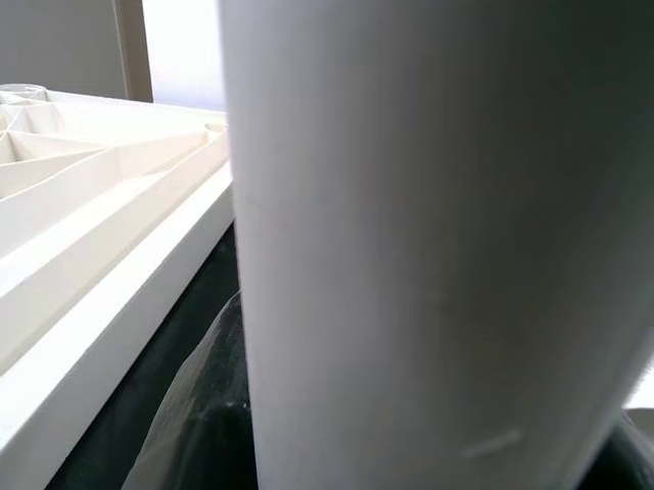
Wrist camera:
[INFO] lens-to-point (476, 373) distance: 5.7 cm.
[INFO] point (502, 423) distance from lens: 6.1 cm.
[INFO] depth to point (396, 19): 4.5 cm.
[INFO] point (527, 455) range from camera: 6.4 cm.
